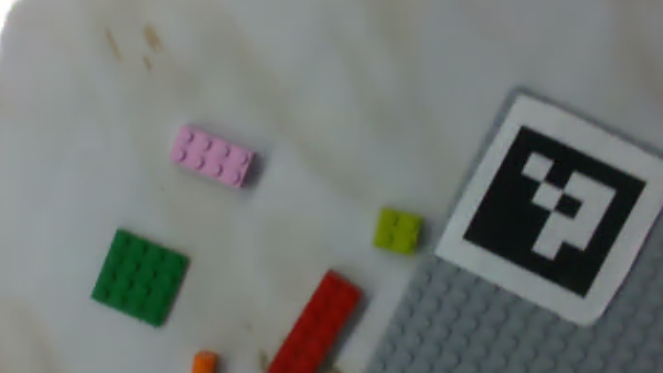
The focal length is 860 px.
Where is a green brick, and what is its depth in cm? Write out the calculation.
Location: (144, 270)
Edge pixels: (103, 262), (177, 294)
Size in pixels = sqrt((177 - 103)^2 + (294 - 262)^2) = 81 px
Real size: about 3.4 cm
Depth = focal length * real size / size in pixels = 860 * 3.4 / 81 = 36.1 cm
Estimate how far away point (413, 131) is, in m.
0.341
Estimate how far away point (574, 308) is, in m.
0.330
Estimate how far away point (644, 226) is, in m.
0.326
